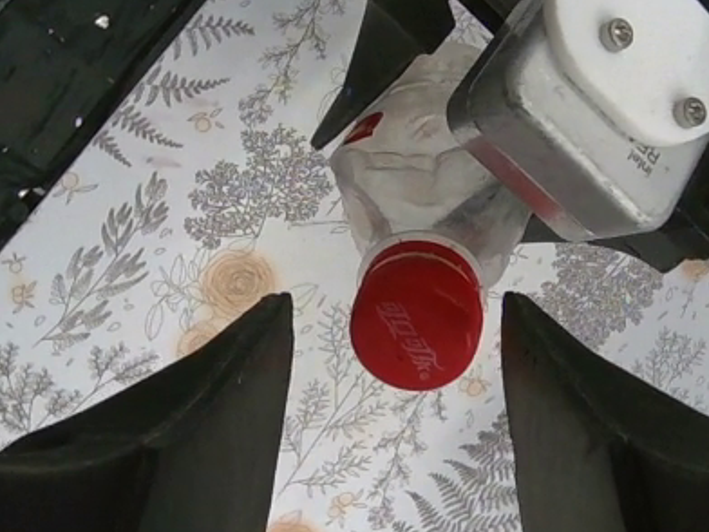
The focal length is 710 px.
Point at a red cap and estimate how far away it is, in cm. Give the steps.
Position in the image: (415, 323)
Edge pixels: (416, 241), (416, 389)
Size in pixels = 389 − 241 = 148 px
True size ≈ 3.4 cm
Distance from the camera = focal length × true size / size in pixels = 710 × 3.4 / 148 = 16.3 cm
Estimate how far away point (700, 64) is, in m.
0.129
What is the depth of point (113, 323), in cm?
38.1
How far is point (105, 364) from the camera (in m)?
0.384
